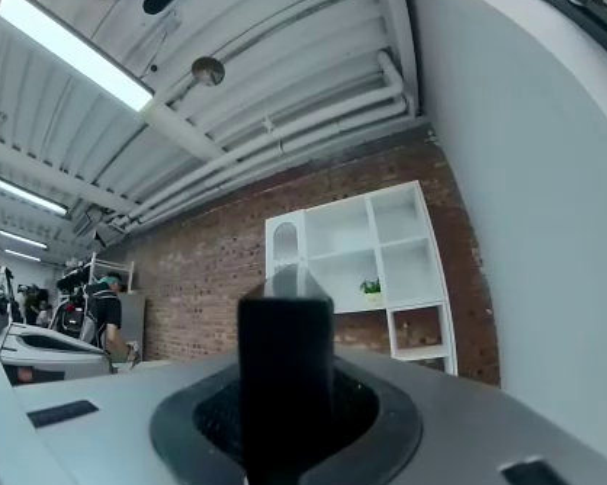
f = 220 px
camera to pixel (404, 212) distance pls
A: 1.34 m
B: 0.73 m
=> A: 1.34 m
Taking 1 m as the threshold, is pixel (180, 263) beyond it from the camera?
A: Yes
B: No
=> A: Yes
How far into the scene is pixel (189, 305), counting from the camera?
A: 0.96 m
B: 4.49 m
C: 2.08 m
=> C: 2.08 m
